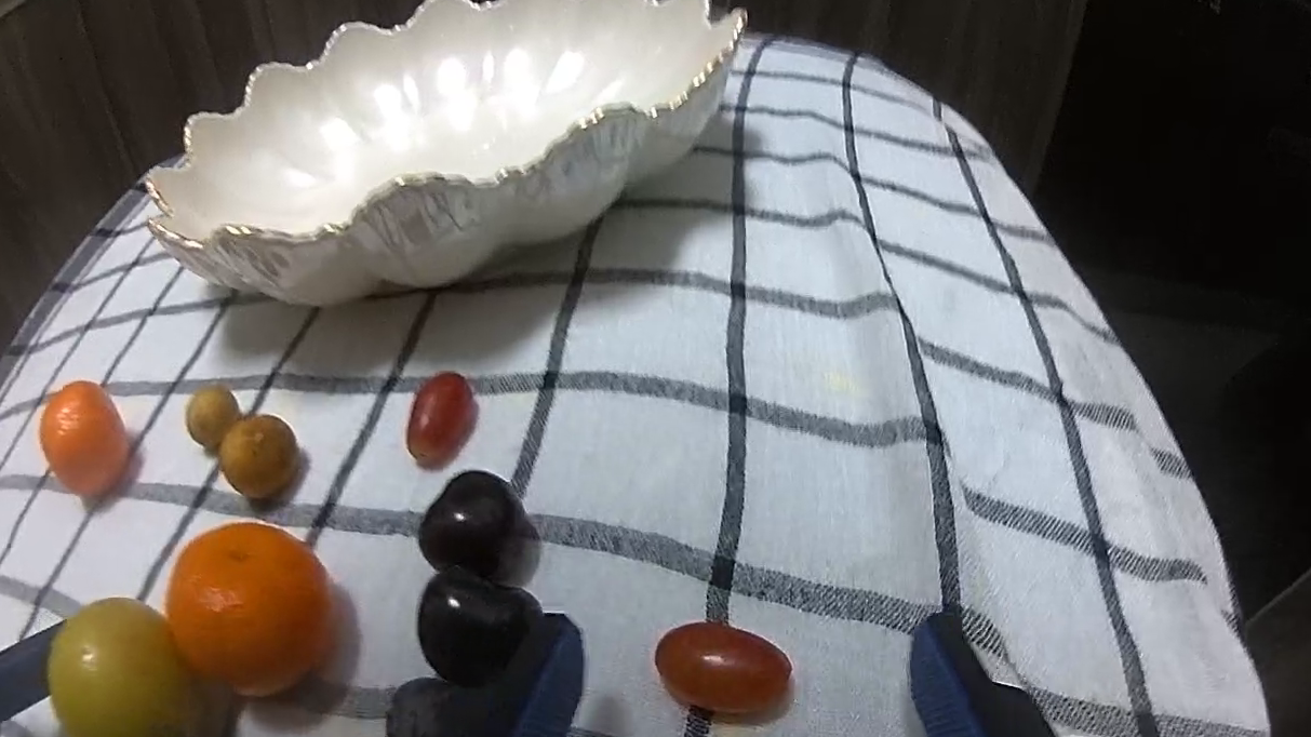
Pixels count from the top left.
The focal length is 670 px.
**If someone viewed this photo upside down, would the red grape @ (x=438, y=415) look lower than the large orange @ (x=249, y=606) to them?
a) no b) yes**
b)

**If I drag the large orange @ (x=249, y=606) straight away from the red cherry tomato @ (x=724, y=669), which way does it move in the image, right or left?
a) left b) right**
a)

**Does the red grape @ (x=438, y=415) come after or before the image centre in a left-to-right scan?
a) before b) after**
a)

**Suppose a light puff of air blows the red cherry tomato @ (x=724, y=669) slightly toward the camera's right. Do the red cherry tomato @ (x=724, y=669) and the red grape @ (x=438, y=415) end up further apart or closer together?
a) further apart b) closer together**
a)

